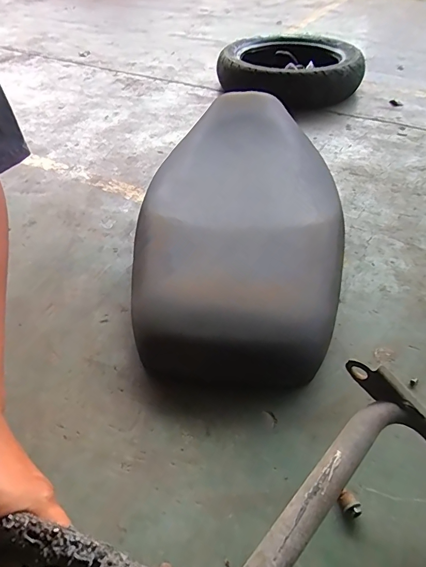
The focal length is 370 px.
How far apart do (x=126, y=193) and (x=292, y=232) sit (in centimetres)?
39.9

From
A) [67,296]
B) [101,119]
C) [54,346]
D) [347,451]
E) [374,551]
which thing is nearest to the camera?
[347,451]

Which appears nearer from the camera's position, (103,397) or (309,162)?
(103,397)

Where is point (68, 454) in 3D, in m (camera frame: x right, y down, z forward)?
(-0.165, 0.195, 0.425)

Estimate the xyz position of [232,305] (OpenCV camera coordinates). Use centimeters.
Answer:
(2.5, 2.9, 47.4)

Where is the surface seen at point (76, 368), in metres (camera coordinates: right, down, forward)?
(-0.184, 0.115, 0.501)

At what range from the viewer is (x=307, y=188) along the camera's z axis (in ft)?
2.060

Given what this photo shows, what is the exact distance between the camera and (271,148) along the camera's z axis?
2.234 feet

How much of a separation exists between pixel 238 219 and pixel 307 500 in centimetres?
38.4

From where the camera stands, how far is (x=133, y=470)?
41.2 centimetres

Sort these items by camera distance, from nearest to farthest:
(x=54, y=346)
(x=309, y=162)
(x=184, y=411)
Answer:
(x=184, y=411), (x=54, y=346), (x=309, y=162)

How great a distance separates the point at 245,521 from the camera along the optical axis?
37.4cm

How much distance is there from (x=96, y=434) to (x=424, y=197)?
715 millimetres

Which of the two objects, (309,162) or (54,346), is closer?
(54,346)

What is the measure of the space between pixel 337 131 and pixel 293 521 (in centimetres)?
92.0

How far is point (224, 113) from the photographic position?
2.350 feet

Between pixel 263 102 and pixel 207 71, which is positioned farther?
pixel 207 71

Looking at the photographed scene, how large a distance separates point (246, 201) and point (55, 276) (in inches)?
13.27

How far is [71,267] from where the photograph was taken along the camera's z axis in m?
0.633

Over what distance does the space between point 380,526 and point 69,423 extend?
1.169ft

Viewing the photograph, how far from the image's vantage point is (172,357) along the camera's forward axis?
0.479m

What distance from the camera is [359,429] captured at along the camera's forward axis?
0.311 meters

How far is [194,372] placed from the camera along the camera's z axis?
474 millimetres
